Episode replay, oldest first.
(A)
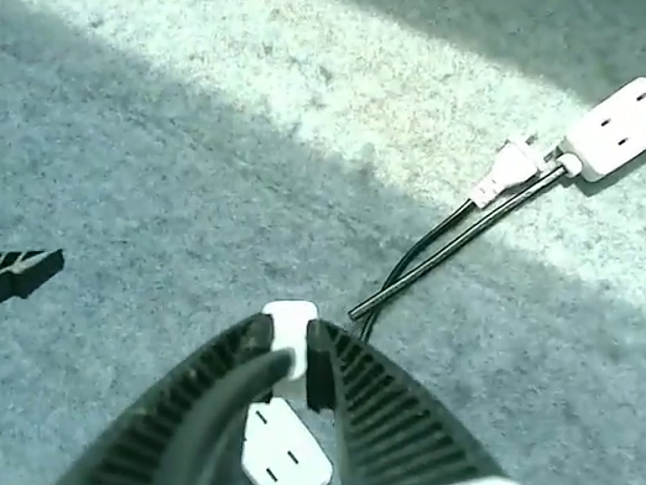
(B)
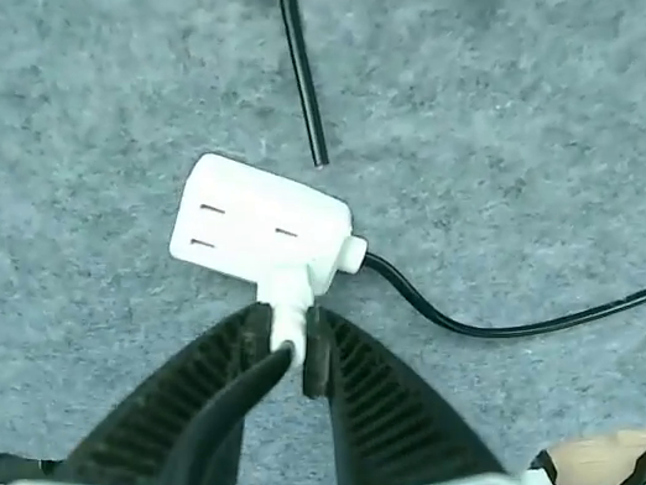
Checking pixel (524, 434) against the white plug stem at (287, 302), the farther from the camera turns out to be pixel (524, 434).
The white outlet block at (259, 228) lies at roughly 6.3 in from the camera.
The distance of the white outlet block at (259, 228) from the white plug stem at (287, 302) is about 1.3 in.
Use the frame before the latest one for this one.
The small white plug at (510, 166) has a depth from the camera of 10.7 in.
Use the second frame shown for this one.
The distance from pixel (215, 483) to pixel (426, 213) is 4.4 in.
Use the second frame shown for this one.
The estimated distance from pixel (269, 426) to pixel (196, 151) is 4.3 in.
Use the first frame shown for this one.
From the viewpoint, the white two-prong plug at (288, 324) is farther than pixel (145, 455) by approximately 1.7 in.
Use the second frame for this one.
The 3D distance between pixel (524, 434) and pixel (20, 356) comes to 7.3 in.
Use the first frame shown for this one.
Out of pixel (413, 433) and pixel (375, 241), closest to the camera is pixel (413, 433).
